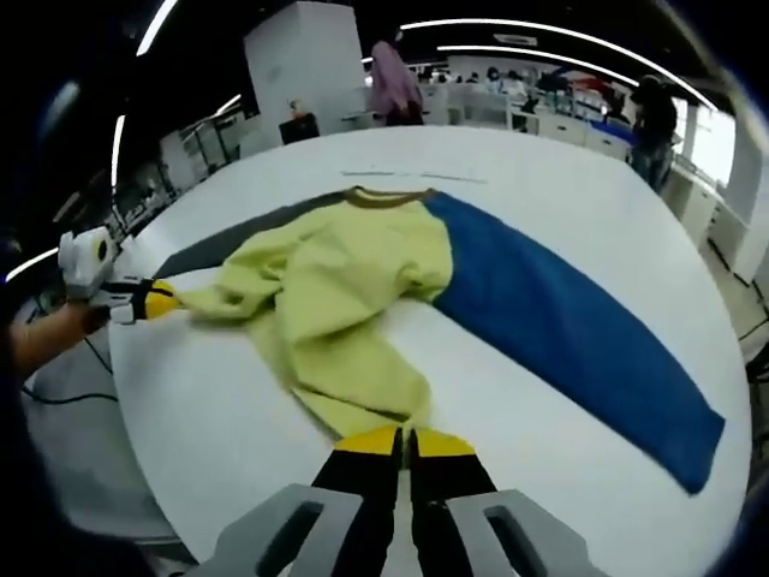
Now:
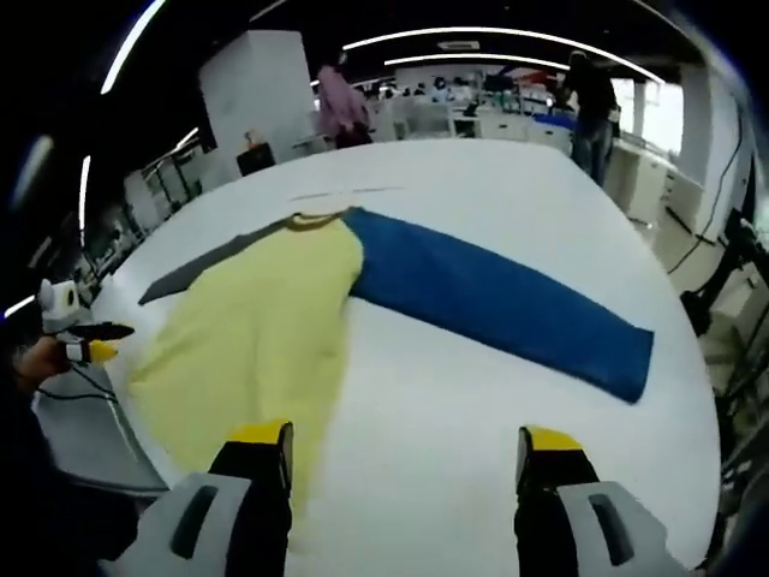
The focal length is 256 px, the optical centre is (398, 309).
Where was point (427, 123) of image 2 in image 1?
[482, 112]
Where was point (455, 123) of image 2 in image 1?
[513, 117]
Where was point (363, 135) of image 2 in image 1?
[416, 116]
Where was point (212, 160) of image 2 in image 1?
[253, 126]
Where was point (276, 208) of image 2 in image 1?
[328, 180]
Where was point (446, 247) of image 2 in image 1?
[564, 273]
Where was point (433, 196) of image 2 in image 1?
[527, 197]
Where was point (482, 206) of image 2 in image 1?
[585, 222]
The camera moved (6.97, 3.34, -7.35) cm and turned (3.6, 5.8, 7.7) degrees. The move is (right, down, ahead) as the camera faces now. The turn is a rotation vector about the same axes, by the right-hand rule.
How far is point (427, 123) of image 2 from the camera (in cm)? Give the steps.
Same point in image 1: (482, 112)
Lens distortion: too large to triangulate
Depth ≈ 179.6 cm
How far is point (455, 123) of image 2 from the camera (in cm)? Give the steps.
Same point in image 1: (513, 117)
Lens distortion: too large to triangulate
Depth ≈ 174.6 cm
